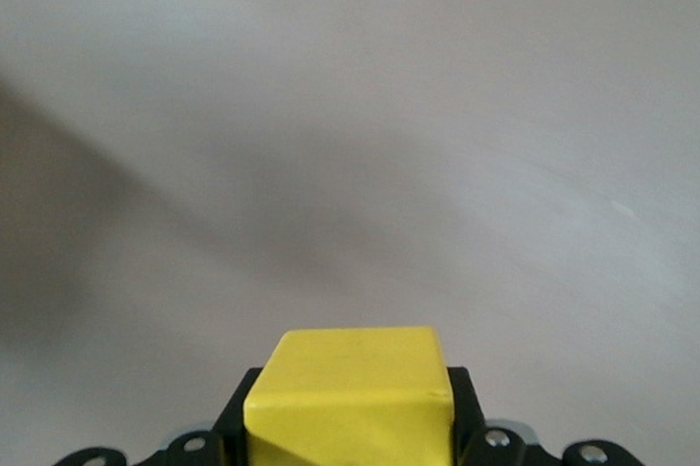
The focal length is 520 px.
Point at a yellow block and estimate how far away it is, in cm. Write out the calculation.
Pixel: (349, 409)
Endpoints: (246, 424), (451, 424)
Span in pixels = 451 - 246 = 205 px
Actual span ~ 4.8 cm
Distance = focal length * actual span / span in pixels = 520 * 4.8 / 205 = 12.2 cm
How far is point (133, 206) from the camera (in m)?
0.381
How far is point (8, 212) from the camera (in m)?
0.389
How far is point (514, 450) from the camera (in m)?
0.110
